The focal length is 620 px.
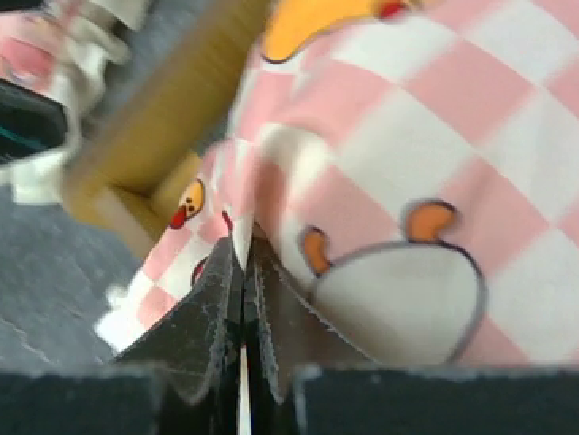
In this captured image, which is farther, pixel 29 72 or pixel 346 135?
pixel 29 72

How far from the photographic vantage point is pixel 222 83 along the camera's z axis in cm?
22.8

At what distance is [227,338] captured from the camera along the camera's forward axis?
92 mm

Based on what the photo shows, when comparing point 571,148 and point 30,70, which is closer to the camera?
point 571,148

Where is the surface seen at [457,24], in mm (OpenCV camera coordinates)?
(37, -42, 135)

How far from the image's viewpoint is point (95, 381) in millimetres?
34

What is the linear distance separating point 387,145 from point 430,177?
0.035 ft

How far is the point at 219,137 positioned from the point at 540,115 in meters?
0.132

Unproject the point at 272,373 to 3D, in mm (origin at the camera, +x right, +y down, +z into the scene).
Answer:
(-2, 19, 76)

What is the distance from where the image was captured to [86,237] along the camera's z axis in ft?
1.150

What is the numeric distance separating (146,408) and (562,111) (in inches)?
4.76

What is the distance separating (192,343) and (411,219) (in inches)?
2.25

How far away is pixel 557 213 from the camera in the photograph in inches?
4.99

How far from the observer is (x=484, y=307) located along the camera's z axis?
4.90 inches

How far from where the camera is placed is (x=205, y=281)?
0.384 ft

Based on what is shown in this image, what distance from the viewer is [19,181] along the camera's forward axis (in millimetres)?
344

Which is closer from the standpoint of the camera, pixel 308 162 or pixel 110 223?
pixel 308 162
